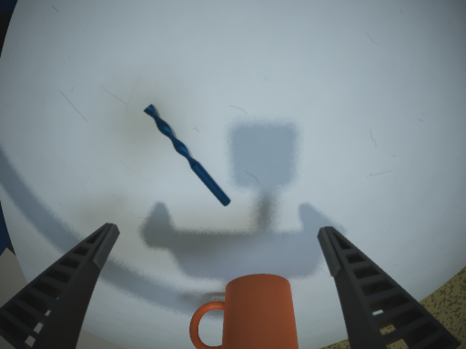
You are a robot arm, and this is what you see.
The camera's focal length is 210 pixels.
Input: Tell the distance of the fingers tips to the drill bit seen at (192, 161). [inches] Roughly is fine. Just the number.
Output: 2
Input: Gripper needs to go left or right to reach the mug seen at (253, 314)?
Output: right
Input: Are the gripper and the spot at pixel (87, 143) aligned to within 2 in? Return a boolean.
Output: False
Input: Horizontally speaking, is the spot at pixel (162, 94) right of the tool tip? Return a boolean.
Output: False
Input: In gripper coordinates, how is the spot at pixel (195, 164) offset from the fingertips? [inches] Roughly is fine. Just the number. Count right and down and forward as positive.
Output: -1, 0, 2
Input: Along the approach axis only, how far from the fingertips to the spot at pixel (87, 143)? [inches] Roughly is fine. Just the number.
Output: 2
Input: How far is the mug seen at (253, 314) from me, looking through this camera? [inches] Roughly is fine. Just the number.
Output: 7
